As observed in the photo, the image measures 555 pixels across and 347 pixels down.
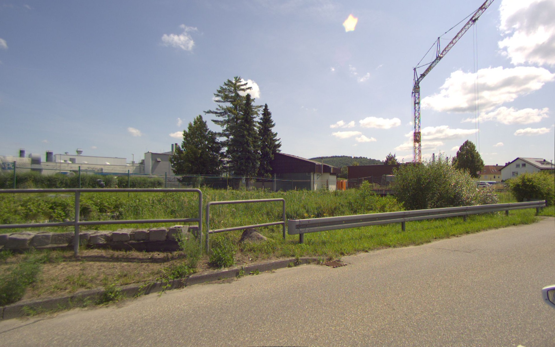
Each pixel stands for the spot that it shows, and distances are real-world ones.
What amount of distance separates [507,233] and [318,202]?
14309mm

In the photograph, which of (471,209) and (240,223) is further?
(240,223)

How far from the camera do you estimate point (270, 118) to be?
45.2 metres

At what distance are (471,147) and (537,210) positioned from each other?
6072 cm

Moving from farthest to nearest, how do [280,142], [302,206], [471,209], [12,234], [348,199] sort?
1. [280,142]
2. [348,199]
3. [302,206]
4. [471,209]
5. [12,234]

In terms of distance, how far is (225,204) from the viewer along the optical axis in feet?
63.6

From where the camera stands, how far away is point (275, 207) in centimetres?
2051

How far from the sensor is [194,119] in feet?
153

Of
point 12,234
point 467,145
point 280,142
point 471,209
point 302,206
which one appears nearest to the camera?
point 12,234

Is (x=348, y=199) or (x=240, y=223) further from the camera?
(x=348, y=199)

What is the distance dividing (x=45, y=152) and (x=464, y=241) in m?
86.3

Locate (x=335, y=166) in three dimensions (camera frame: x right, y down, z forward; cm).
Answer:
(879, -132, 4513)

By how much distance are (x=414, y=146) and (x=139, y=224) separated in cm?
7217

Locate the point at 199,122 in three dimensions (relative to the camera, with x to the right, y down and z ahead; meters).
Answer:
(-13.11, -8.41, 46.64)

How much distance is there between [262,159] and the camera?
43.1m

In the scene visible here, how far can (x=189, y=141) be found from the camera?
46069mm

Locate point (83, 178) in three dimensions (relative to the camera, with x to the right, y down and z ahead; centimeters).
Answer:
(-2043, 28, 2971)

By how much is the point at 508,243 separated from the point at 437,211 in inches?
110

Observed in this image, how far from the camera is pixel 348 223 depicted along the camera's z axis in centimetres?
734

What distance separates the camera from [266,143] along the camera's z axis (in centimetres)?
4467

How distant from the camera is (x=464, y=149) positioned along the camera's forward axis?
67.1 m

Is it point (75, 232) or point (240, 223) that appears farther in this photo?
point (240, 223)

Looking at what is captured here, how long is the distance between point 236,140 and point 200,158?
672 cm
